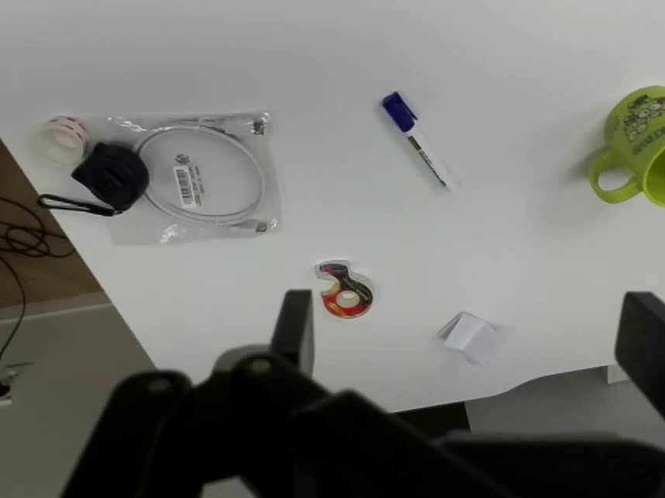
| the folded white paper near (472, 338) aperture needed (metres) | 0.056 |
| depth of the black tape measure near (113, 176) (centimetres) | 55.9 |
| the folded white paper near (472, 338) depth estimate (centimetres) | 79.4 |
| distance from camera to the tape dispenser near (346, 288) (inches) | 28.2 |
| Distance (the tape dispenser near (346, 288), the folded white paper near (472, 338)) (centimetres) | 20.6 |
